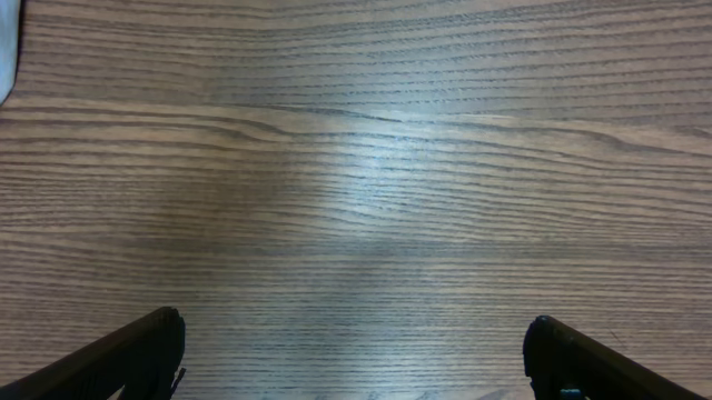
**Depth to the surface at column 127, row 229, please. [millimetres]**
Somewhere near 189 millimetres.

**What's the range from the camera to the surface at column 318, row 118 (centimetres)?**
Maybe 19.5 centimetres.

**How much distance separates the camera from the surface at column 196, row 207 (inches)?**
7.6 inches.

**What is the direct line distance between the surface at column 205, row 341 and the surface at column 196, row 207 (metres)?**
I get 0.075 metres.

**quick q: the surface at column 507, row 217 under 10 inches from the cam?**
Yes.

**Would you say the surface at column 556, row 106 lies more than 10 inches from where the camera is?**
No.

